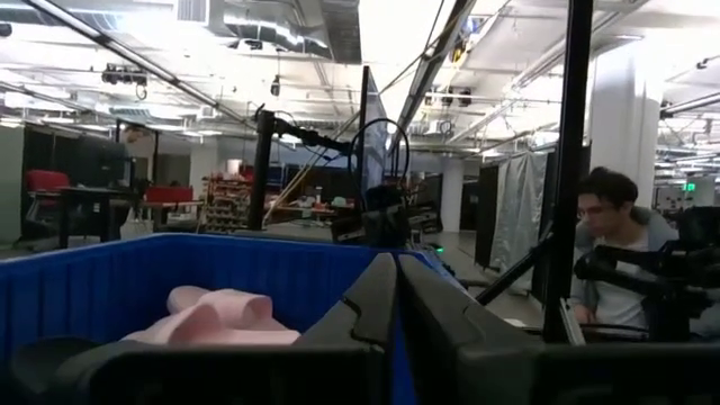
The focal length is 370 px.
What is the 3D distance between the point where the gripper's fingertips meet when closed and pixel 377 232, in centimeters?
46.8

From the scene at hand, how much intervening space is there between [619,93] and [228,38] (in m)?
3.943

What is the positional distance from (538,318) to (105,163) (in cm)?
434.6

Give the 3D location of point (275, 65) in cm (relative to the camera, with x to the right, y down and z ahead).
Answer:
(-112.9, -180.1, 466.8)

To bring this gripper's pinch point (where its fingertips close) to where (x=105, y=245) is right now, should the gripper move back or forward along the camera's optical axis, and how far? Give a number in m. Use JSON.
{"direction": "forward", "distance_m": 0.331}

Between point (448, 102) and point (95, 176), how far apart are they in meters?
4.426

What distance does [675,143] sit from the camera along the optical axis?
4.692m

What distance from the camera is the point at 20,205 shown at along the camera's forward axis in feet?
13.379

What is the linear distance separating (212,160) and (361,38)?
2986 mm

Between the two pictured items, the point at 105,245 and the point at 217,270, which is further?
the point at 217,270

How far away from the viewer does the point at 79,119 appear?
5.060 meters

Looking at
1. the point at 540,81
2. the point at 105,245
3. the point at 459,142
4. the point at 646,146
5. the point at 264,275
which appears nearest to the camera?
the point at 105,245

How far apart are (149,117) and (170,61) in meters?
1.071

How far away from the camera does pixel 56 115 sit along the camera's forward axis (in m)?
5.016

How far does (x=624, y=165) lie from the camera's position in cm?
341.8

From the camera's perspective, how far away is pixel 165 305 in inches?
22.40

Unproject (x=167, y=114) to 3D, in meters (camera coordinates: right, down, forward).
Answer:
(-2.803, -1.313, 5.180)

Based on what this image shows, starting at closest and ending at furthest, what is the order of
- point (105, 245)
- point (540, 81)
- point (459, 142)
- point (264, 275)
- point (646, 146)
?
1. point (105, 245)
2. point (264, 275)
3. point (646, 146)
4. point (540, 81)
5. point (459, 142)

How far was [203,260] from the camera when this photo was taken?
0.595 m

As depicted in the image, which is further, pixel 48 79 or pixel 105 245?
pixel 48 79

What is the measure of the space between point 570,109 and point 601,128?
356.2cm

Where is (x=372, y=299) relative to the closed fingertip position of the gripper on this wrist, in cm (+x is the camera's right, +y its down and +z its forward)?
(-0.8, 0.0, -3.5)

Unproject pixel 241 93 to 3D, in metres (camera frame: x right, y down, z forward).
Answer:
(-1.707, -1.572, 5.099)

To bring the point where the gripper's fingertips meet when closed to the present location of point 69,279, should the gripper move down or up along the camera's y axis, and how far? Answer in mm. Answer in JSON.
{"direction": "down", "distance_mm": 60}

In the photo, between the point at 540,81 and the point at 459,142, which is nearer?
the point at 540,81

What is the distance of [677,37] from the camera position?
11.256 feet

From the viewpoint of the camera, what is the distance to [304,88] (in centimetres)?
502.8
